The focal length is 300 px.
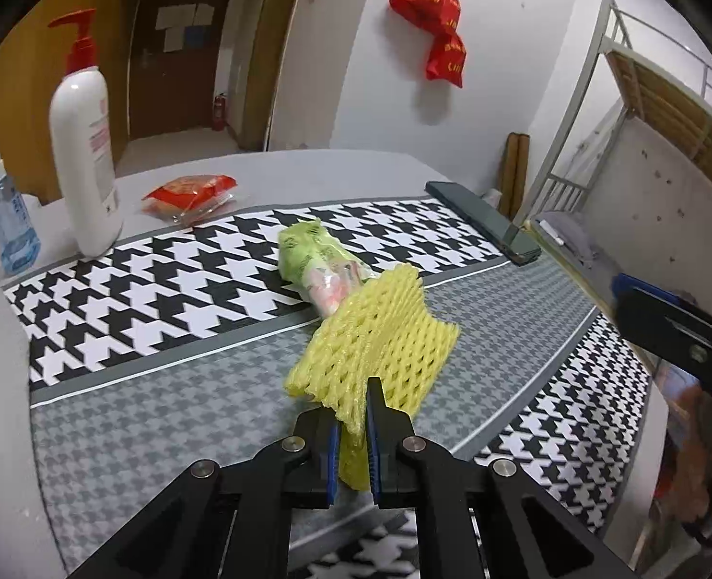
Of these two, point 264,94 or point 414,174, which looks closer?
point 414,174

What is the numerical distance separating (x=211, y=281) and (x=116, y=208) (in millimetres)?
122

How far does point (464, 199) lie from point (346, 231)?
19.7 cm

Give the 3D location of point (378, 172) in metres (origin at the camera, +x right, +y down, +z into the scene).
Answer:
(0.030, -0.159, 0.380)

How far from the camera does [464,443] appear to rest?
0.442 feet

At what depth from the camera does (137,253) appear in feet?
0.590

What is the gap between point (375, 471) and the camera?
0.069 metres

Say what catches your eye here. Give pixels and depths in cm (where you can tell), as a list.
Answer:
- houndstooth mat [157, 312]: 14.9 cm
- red snack packet [188, 197]: 20.7 cm
- blue spray bottle [6, 216]
- white pump bottle [86, 153]
- yellow foam net sleeve [378, 346]

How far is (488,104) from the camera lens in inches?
55.43

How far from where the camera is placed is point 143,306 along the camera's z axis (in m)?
0.149

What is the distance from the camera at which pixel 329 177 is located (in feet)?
1.087

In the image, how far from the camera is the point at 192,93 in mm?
2439

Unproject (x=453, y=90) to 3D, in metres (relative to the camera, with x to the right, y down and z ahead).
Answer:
(0.510, -1.054, 1.237)

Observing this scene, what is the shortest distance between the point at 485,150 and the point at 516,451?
2.020 meters

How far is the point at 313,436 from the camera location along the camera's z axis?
8.3 cm

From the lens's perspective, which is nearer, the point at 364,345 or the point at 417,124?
the point at 364,345

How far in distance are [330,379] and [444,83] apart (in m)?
1.598

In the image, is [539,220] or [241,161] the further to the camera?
[539,220]
